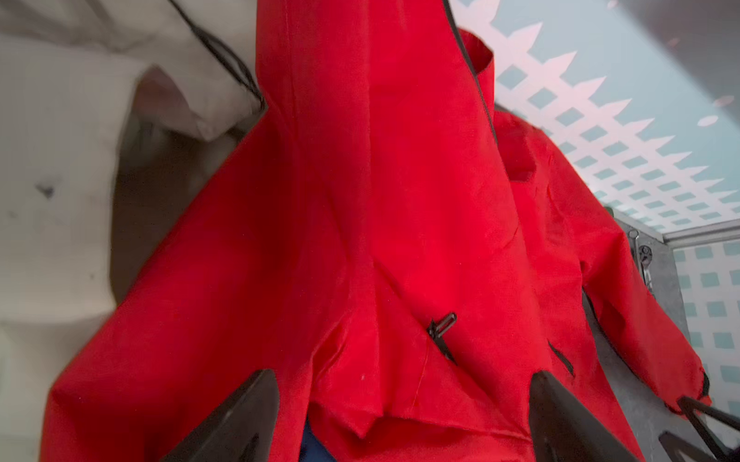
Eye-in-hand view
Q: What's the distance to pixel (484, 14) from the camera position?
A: 0.312 m
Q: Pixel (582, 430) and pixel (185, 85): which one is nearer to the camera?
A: Pixel (582, 430)
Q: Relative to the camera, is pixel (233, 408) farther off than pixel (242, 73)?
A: No
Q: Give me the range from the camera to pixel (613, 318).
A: 0.436 m
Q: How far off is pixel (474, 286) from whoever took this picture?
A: 0.258 m
